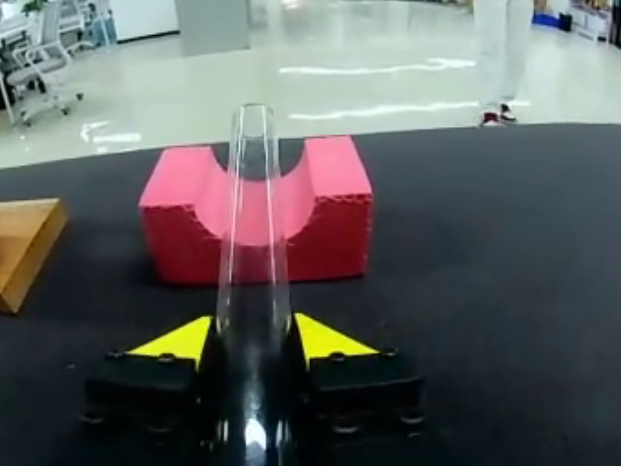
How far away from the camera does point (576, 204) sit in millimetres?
176

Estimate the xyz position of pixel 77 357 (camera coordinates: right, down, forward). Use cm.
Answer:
(-8.1, 4.8, 11.4)

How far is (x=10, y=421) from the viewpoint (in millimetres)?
89

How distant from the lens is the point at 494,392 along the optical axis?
106 millimetres

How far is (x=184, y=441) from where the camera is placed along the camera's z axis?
0.211 ft

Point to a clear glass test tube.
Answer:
(248, 230)

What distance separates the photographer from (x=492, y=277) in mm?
144

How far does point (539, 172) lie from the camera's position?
202 mm

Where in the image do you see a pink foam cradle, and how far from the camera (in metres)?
(183, 212), 0.123 metres

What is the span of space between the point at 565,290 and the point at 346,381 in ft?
0.375

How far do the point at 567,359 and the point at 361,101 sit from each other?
238.8 centimetres

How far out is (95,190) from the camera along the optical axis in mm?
197

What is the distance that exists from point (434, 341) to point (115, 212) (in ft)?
0.526

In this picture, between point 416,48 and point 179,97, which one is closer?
point 179,97

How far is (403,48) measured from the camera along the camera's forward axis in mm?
3212

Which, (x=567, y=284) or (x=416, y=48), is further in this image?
(x=416, y=48)

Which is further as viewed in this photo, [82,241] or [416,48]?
[416,48]

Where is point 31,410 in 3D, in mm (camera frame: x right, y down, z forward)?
(-90, 65, 95)

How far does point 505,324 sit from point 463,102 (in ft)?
8.237
